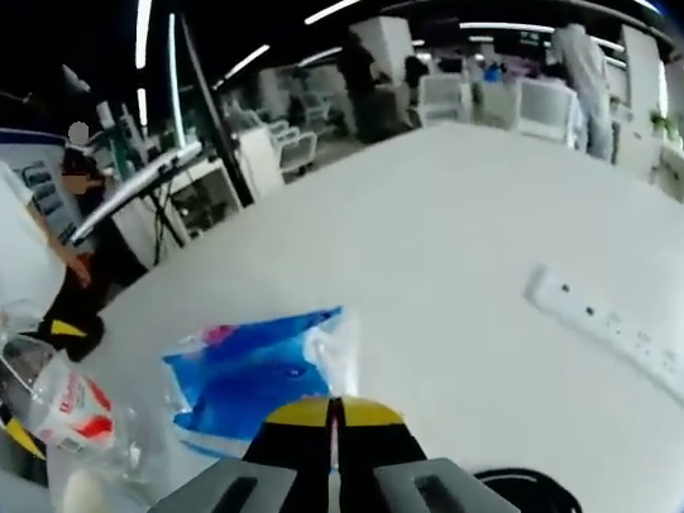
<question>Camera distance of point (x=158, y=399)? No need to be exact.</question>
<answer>7 inches.</answer>
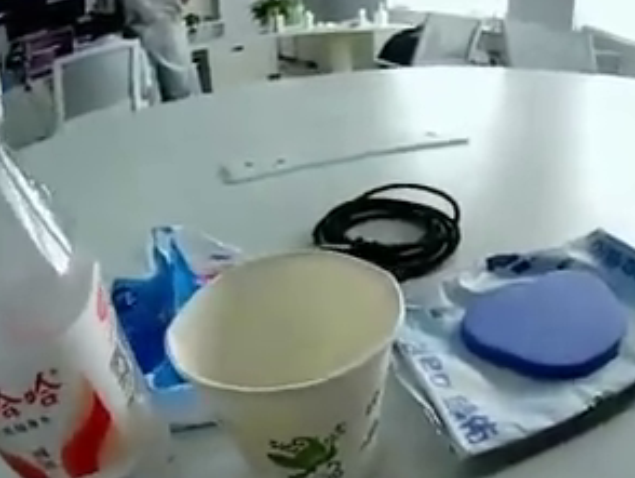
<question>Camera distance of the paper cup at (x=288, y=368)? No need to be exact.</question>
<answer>7 inches.</answer>
